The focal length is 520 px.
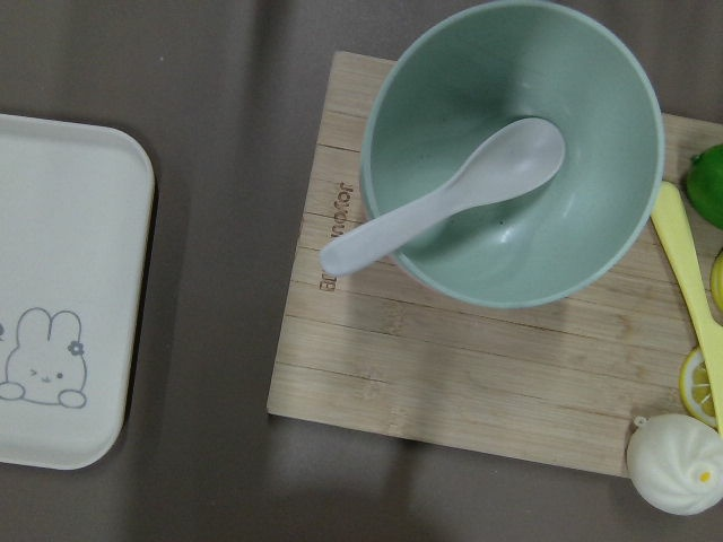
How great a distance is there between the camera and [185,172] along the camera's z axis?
0.345m

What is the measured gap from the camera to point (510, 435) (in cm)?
33.5

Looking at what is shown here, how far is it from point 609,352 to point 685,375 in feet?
0.166

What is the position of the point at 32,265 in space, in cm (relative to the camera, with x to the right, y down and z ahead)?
(-21.6, -0.2, 34.1)

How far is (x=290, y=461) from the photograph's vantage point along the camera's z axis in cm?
34.0

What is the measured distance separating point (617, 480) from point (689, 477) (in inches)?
1.99

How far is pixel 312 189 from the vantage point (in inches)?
13.19

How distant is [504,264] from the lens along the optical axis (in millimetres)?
276

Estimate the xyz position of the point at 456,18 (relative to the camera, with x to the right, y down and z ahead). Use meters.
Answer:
(0.040, -0.107, 0.223)

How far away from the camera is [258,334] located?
342mm

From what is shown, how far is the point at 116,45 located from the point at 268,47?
0.330ft

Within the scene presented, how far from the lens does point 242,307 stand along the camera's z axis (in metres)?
0.343

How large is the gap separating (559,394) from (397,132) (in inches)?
7.93

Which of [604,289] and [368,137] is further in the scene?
[604,289]

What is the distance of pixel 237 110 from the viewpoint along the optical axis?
34.7 centimetres

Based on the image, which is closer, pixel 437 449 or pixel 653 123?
pixel 653 123

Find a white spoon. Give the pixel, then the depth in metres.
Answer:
[514, 158], 0.271 metres

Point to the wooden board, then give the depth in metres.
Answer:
(452, 374), 0.334 metres
